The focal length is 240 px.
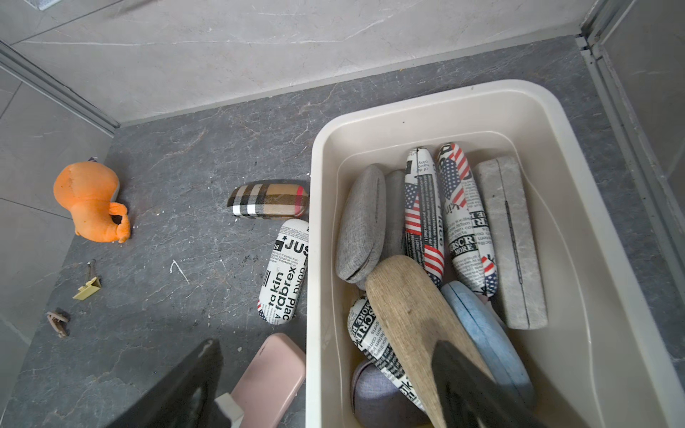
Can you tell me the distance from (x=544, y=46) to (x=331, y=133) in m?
0.451

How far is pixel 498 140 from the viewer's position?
0.268 meters

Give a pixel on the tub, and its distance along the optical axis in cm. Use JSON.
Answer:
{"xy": [578, 281], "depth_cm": 18.9}

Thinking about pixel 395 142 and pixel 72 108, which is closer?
pixel 395 142

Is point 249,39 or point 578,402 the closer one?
point 578,402

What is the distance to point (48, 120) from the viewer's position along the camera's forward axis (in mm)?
625

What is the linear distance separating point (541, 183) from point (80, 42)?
2.845 ft

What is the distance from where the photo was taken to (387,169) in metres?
0.333

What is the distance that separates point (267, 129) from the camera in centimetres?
53.7

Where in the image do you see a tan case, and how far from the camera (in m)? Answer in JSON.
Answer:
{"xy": [411, 315], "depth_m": 0.198}

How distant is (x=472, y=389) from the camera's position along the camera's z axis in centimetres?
7.0

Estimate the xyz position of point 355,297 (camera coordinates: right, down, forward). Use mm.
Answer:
(31, 91, 281)

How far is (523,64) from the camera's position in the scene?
421mm

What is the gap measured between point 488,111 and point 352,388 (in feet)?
0.976

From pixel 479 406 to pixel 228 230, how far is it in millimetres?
478

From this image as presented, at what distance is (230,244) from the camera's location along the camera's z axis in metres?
0.467

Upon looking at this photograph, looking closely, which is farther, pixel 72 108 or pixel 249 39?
pixel 72 108

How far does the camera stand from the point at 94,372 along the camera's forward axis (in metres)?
0.458

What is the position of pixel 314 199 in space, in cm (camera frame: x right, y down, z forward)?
(-1.5, -1.4, 24.5)
